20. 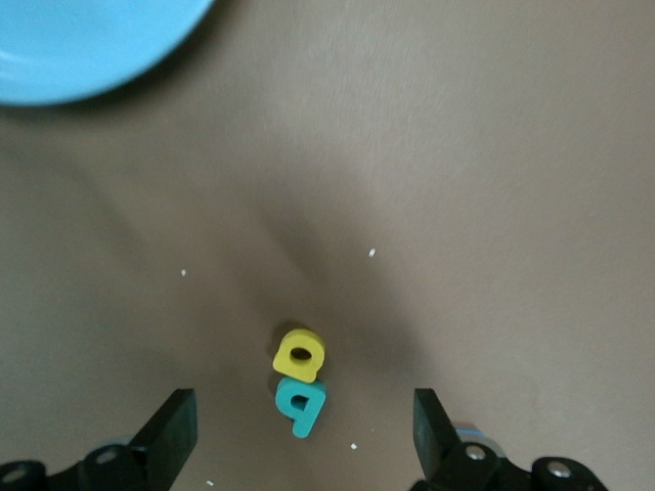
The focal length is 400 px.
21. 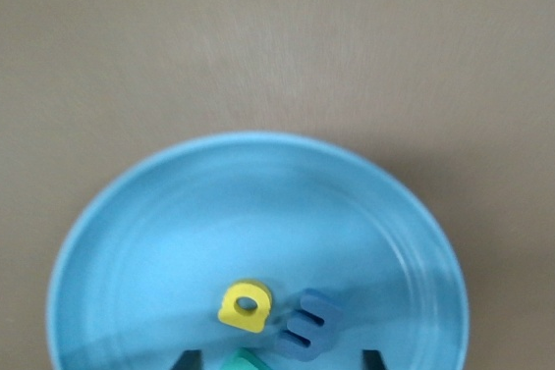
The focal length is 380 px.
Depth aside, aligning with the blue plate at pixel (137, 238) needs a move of 7.0 cm to the left and 5.3 cm up.
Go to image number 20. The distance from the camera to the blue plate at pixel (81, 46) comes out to 16.9 cm.
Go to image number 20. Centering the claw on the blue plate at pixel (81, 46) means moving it 9.7 cm to the left and 14.9 cm up.
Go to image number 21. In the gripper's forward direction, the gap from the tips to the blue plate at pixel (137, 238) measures 2.2 cm.
